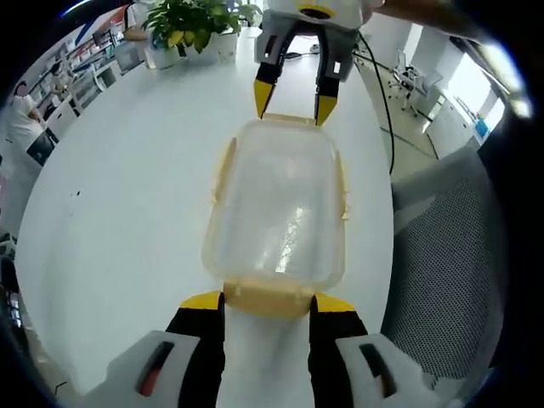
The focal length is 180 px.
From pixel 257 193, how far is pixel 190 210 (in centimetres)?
9.8

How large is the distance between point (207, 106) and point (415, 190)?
0.424 metres

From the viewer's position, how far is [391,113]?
6.389 feet

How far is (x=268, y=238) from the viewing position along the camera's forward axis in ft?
0.568

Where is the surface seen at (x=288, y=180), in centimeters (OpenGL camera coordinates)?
(2.0, 3.3, -19.8)

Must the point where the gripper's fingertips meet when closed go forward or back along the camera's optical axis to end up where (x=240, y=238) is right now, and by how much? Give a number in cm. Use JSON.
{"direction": "forward", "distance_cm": 4.8}

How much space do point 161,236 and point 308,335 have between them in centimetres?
21.6

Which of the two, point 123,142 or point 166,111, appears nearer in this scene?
point 123,142

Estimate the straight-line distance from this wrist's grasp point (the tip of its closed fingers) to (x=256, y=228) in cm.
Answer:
6.3

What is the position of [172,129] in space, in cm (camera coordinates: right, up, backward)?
(-19.2, 15.8, -29.0)

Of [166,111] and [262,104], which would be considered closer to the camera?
[262,104]

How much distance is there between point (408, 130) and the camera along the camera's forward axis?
1.818 meters

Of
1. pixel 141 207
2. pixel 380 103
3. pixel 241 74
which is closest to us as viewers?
pixel 141 207

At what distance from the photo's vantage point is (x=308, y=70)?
0.443m

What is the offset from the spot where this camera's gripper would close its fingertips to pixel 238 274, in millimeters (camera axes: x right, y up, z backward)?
(-27, -10, -36)

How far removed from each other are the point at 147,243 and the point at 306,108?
378 millimetres

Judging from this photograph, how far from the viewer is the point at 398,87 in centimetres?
250.8

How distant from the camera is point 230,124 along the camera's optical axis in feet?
0.968

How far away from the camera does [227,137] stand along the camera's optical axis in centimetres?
28.0

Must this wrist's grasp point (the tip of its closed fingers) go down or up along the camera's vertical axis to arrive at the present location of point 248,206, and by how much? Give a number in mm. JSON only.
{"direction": "up", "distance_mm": 54}

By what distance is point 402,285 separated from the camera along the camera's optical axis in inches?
7.92

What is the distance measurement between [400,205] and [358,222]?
106 millimetres

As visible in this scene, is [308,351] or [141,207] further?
[141,207]

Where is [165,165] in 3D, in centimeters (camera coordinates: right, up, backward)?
(-17.0, 7.3, -25.2)

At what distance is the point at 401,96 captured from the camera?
92.79 inches

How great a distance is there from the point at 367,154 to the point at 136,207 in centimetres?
40.0

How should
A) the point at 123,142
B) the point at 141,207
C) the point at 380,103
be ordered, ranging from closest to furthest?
1. the point at 141,207
2. the point at 123,142
3. the point at 380,103
